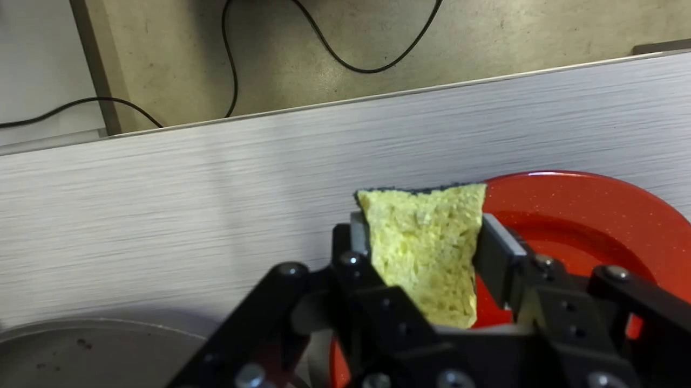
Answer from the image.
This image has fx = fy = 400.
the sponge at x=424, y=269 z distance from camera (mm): 157
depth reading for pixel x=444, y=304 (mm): 157
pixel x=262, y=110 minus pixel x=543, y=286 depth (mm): 1033
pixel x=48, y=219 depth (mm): 258
